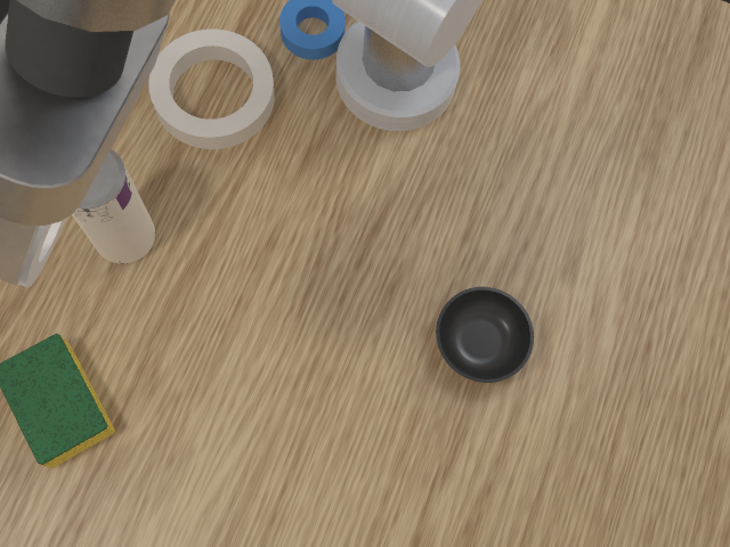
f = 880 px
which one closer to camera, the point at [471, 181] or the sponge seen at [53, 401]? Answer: The sponge seen at [53, 401].
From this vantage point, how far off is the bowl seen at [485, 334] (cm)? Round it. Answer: 77 cm.
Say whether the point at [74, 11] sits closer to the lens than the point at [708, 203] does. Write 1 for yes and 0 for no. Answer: 1
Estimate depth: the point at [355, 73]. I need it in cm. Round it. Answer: 81 cm.
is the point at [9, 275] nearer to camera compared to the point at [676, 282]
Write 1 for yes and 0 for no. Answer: 1
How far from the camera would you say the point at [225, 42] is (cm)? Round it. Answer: 82 cm.
